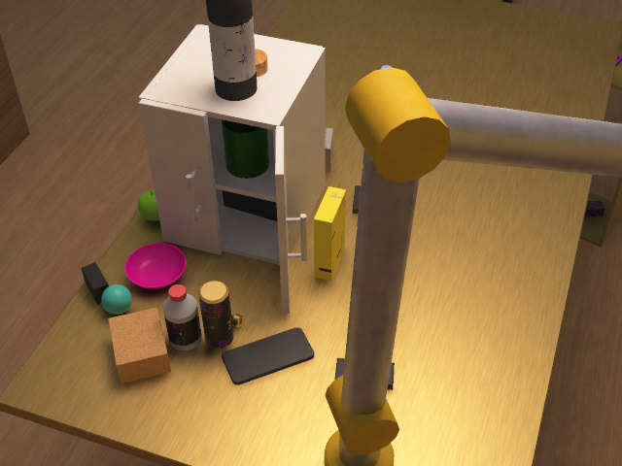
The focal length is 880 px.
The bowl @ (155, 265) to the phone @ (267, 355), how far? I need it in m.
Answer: 0.33
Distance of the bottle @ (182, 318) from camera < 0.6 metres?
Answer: no
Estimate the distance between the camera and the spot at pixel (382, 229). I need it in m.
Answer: 1.02
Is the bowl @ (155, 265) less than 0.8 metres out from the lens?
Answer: no
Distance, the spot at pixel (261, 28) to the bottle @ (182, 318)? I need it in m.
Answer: 2.73
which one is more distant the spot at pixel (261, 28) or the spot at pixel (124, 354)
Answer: spot at pixel (261, 28)
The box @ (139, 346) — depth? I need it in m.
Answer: 1.55
